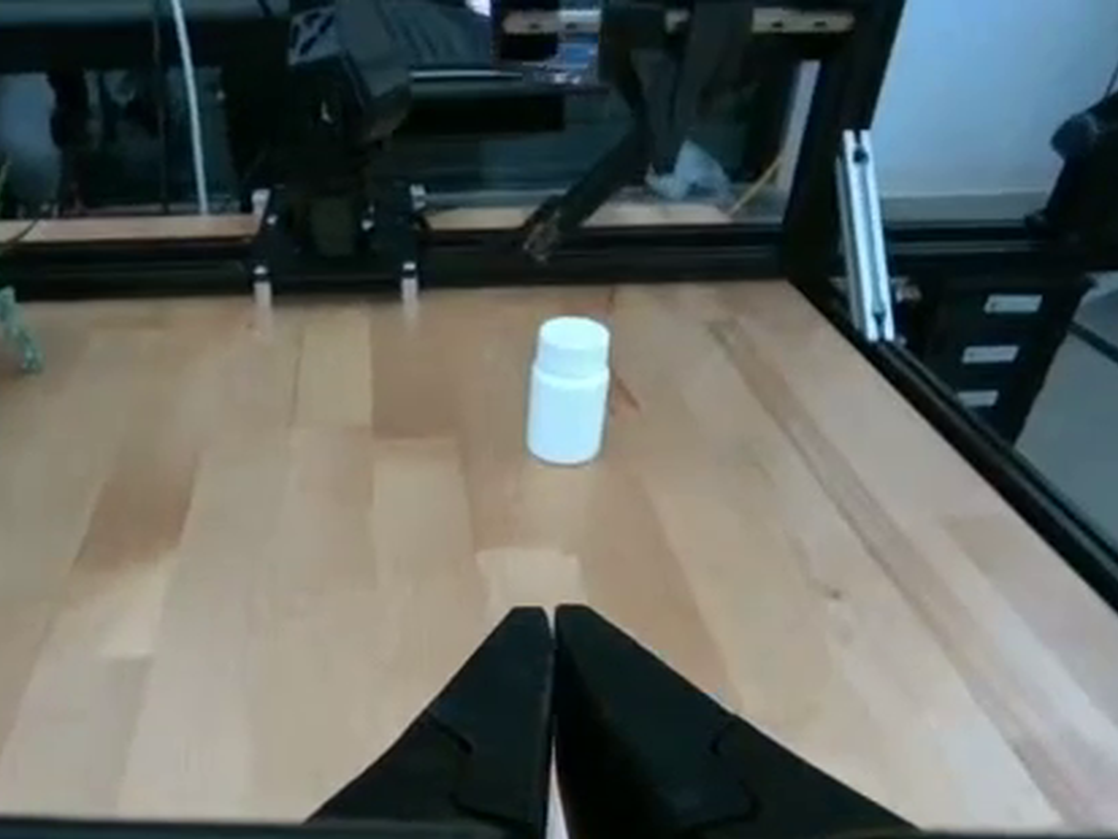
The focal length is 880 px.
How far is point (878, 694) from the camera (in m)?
0.34
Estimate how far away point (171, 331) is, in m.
0.59
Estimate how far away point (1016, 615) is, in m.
0.38
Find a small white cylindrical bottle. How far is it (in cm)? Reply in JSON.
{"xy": [572, 364], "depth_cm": 43.6}
